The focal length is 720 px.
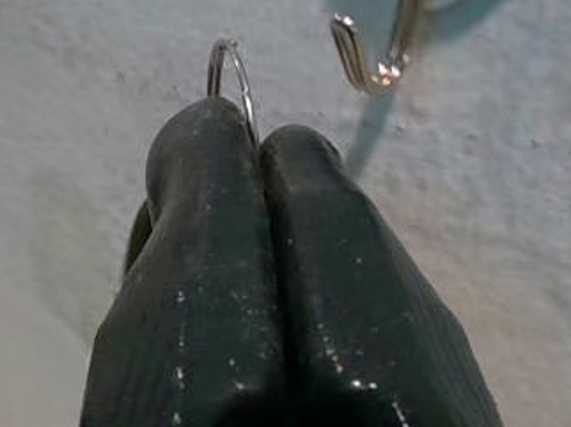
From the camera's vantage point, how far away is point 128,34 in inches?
7.07

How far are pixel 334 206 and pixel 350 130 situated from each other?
7.0 cm

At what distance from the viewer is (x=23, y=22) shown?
0.689 feet

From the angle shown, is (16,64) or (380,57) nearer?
(380,57)

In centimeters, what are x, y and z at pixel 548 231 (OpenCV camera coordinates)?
(4.4, 0.3, 12.6)

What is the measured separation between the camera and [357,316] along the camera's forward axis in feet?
0.208

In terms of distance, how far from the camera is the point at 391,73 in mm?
131

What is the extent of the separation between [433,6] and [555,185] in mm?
36

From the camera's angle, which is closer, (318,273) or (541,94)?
(318,273)

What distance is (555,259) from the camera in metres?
0.128

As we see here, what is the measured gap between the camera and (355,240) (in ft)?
0.233

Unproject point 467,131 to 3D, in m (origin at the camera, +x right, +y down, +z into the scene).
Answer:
(0.032, -0.015, 0.129)

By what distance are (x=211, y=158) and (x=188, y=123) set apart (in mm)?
14

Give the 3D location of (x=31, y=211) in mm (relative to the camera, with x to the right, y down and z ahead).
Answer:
(-88, 0, 243)

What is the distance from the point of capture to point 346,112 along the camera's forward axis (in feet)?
0.471

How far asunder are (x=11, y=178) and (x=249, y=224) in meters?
0.198

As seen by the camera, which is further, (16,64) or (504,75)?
(16,64)

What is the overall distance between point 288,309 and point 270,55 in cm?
9.6

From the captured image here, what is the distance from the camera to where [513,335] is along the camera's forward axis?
0.454 ft

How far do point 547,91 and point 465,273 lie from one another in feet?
0.128

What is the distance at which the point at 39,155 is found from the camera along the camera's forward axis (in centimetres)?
22.7

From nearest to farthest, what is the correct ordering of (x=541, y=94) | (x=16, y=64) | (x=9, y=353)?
(x=541, y=94)
(x=16, y=64)
(x=9, y=353)

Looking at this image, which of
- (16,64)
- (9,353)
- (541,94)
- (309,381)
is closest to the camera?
(309,381)
